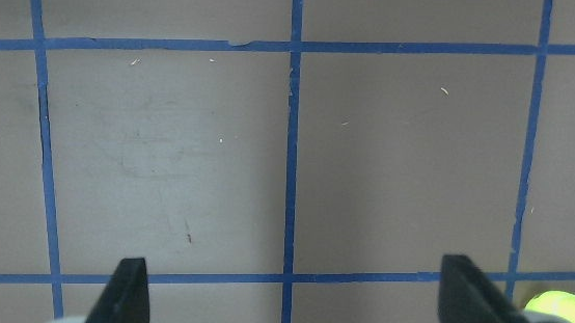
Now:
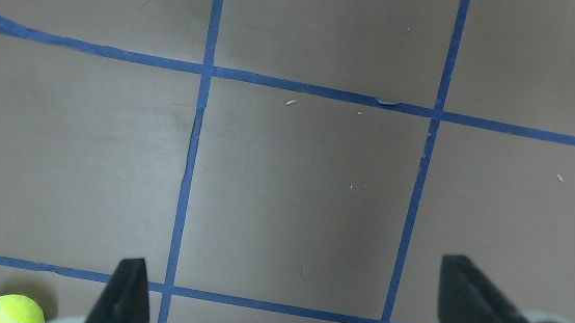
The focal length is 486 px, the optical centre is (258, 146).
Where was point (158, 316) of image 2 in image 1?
[53, 307]
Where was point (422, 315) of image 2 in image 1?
[325, 260]
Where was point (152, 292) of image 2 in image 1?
[42, 284]
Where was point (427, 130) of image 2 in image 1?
[288, 65]
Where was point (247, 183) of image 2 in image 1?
[110, 155]
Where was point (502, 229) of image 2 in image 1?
[393, 156]
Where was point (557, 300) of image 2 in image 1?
[469, 222]
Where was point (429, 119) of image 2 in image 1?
[288, 53]
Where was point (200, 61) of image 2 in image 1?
[30, 36]
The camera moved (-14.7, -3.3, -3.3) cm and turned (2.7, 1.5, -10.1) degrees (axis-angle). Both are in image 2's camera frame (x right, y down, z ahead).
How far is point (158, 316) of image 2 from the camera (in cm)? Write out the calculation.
Match in image 1: (53, 307)
Lens distortion: small
Corrected for the turn = (53, 307) rotated by (-2.7, -1.5, 10.1) degrees = (7, 294)
Disparity in x = 7 − 158 = -151 px
Pixels from centre = 7 − 258 = -251 px
Depth = (focal length × move right − pixels from centre × move ahead) / disparity = (486 × (-14.7) − (-251) × (-3.3)) / (-151) = (-7144.2 − 828.3) / (-151) = -7972.5 / (-151) = 52.8 cm
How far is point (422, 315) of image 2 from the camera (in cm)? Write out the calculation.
Match in image 1: (325, 260)
Lens distortion: small
Corrected for the turn = (325, 260) rotated by (-2.7, -1.5, 10.1) degrees = (290, 293)
Disparity in x = 290 − 422 = -132 px
Pixels from centre = 290 − 258 = 32 px
Depth = (focal length × move right − pixels from centre × move ahead) / disparity = (486 × (-14.7) − 32 × (-3.3)) / (-132) = (-7144.2 − (-105.6)) / (-132) = -7038.6 / (-132) = 53.3 cm
